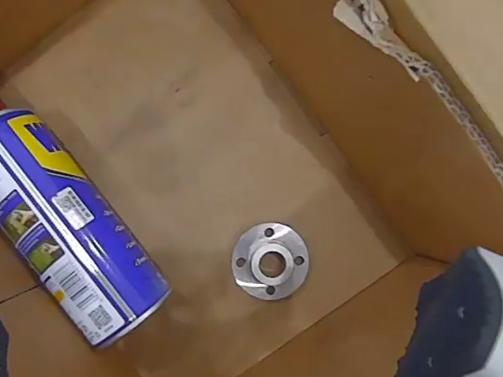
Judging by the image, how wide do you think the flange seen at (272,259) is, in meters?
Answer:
0.06 m
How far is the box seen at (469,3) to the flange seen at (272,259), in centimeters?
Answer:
20 cm
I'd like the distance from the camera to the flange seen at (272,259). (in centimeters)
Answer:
33 cm
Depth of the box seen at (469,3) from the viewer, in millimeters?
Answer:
157 mm
